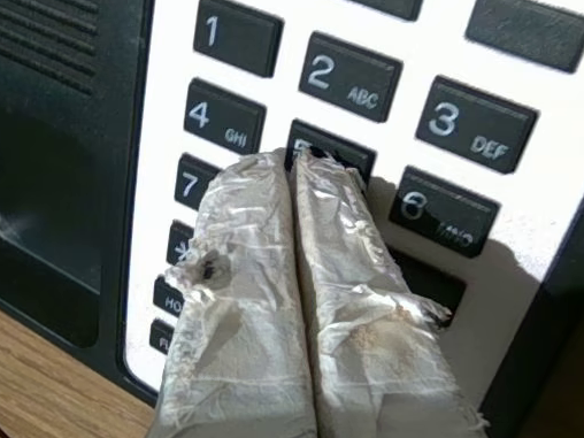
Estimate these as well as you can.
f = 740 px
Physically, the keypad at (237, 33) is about 1.5 cm in length.
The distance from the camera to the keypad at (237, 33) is 12.0 cm.
